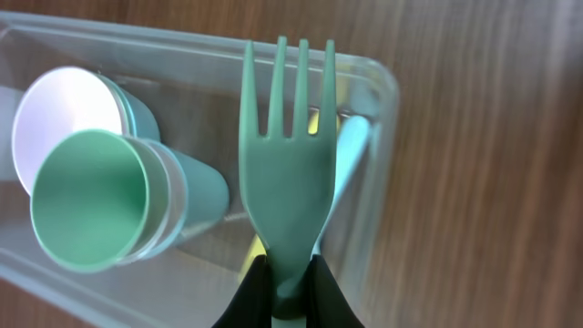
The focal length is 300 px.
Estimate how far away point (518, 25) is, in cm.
20.9
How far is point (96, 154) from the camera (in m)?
0.166
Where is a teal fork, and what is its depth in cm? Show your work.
Location: (286, 164)
Opposite edges: (240, 177), (333, 177)
Apparent span = 333 - 240 = 93 px
True span ≈ 2.6 cm
Depth = focal length * true span / apparent span = 300 * 2.6 / 93 = 8.4 cm
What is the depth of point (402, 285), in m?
0.228
